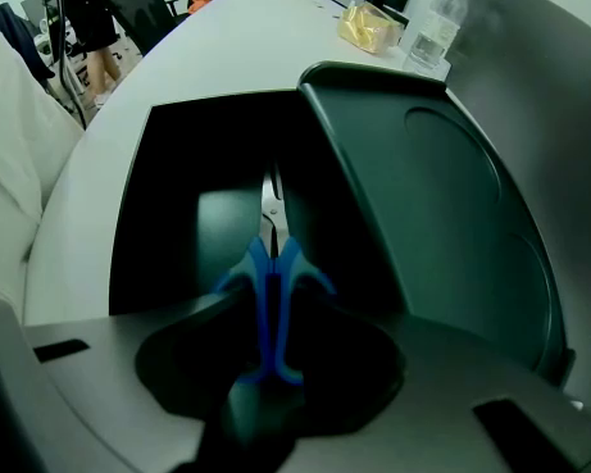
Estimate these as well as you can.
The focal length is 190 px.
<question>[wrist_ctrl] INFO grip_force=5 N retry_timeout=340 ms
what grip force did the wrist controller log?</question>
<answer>The logged grip force is 5 N.</answer>
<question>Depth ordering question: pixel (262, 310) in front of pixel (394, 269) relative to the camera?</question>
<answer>nope</answer>
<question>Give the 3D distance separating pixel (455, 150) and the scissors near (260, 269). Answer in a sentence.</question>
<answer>Pixel (455, 150) and the scissors near (260, 269) sit about 14.3 centimeters from each other.</answer>
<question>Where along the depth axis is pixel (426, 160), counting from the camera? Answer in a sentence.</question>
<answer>By my estimate, pixel (426, 160) is 8.9 centimeters from the camera.</answer>
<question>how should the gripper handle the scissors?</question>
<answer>Grip them by the blue handles and keep the blades closed and pointed away from people.</answer>
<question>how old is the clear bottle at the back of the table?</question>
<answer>Can't tell from a photo.</answer>
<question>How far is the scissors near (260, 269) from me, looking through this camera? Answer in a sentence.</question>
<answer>Along the camera's viewing axis, the scissors near (260, 269) are 10.3 centimeters out.</answer>
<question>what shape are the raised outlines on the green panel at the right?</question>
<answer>They look rounded, like curved arcs or circles.</answer>
